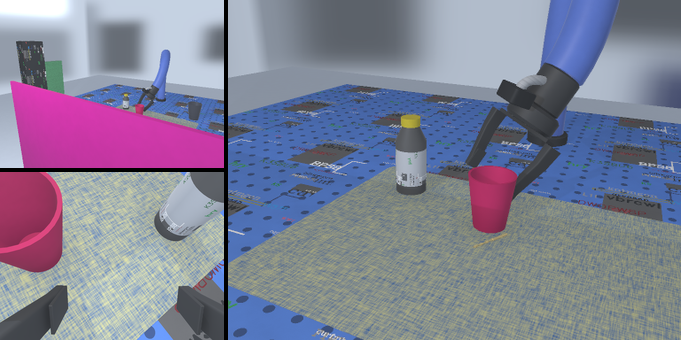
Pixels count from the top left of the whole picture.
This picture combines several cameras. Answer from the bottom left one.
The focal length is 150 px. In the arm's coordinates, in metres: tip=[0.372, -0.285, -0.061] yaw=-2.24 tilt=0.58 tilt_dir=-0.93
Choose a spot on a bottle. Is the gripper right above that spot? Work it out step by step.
Bottle: at (191, 205)
Going straight down, the gripper lands at: (116, 299)
Gap right in the image ~ 0.058 m
Gap up in the image ~ 0.080 m
Image right, in the arm's axes = (cos(yaw), sin(yaw)) = (cos(-2.24), sin(-2.24)) = (-0.620, -0.784)
Image up, in the arm's axes = (-sin(yaw), cos(yaw)) = (0.784, -0.620)
Move = gap right * image right + gap up * image up = 0.058 * (-0.620, -0.784) + 0.080 * (0.784, -0.620) = (0.027, -0.095) m
Target = tip + move = (0.372, -0.285) + (0.027, -0.095) = (0.399, -0.380) m
Length of the move = sqrt(0.027**2 + (-0.095)**2) = 0.099 m
Lined up (within 0.02 m)? 0.099 >= 0.02, so no
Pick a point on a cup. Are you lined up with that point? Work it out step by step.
Cup: at (29, 219)
Going straight down, the gripper lands at: (116, 299)
Gap right in the image ~ -0.089 m
Gap up in the image ~ 0.070 m
Image right, in the arm's axes = (cos(yaw), sin(yaw)) = (cos(-2.24), sin(-2.24)) = (-0.620, -0.784)
Image up, in the arm's axes = (-sin(yaw), cos(yaw)) = (0.784, -0.620)
Move = gap right * image right + gap up * image up = -0.089 * (-0.620, -0.784) + 0.070 * (0.784, -0.620) = (0.110, 0.026) m
Target = tip + move = (0.372, -0.285) + (0.110, 0.026) = (0.482, -0.259) m
Length of the move = sqrt(0.110**2 + 0.026**2) = 0.113 m
Lined up (within 0.02 m)? 0.113 >= 0.02, so no
